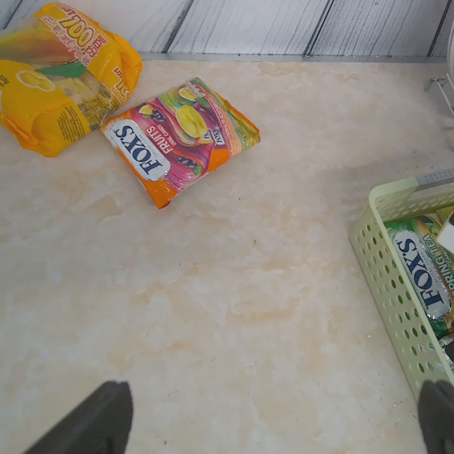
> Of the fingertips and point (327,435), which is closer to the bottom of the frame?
Point (327,435).
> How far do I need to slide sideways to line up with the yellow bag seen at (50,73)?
24.5 cm to the left.
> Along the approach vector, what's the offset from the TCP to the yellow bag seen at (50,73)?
32.3 cm.
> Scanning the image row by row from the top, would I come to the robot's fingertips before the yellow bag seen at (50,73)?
No.
